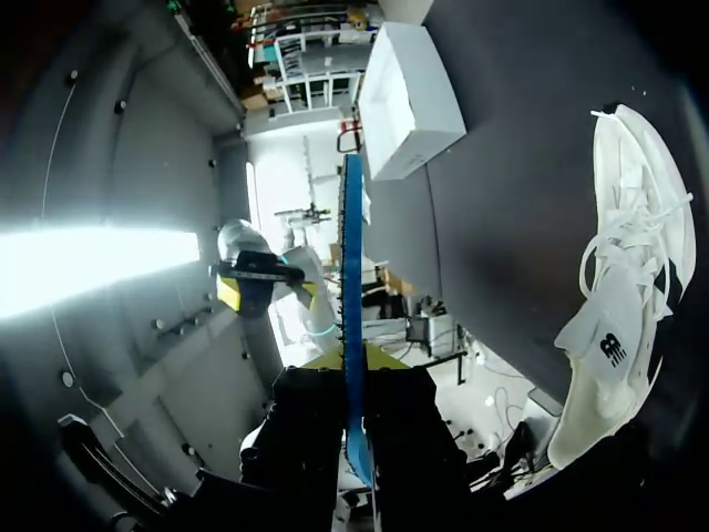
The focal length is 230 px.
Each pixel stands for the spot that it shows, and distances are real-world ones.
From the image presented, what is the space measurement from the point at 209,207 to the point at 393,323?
3.95 meters

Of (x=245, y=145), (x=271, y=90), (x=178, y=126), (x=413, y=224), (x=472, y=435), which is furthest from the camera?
(x=245, y=145)

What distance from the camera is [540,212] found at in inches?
8.75

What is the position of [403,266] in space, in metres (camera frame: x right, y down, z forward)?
(0.178, 0.018, 0.875)

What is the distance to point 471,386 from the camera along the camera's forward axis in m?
1.74

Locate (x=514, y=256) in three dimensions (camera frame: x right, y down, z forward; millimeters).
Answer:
(231, -7, 287)

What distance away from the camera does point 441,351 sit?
186.1cm

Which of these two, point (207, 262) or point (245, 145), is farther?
point (245, 145)

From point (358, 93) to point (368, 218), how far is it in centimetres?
414.9

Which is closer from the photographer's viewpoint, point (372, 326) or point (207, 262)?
point (372, 326)

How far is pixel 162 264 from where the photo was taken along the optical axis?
151.1 cm

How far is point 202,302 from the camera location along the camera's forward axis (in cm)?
320.0

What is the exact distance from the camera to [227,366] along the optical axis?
3.44 metres

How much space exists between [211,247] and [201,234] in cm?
39.9

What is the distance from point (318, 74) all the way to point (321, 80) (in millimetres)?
742

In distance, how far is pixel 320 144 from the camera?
4.51m

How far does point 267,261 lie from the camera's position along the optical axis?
33.9 cm
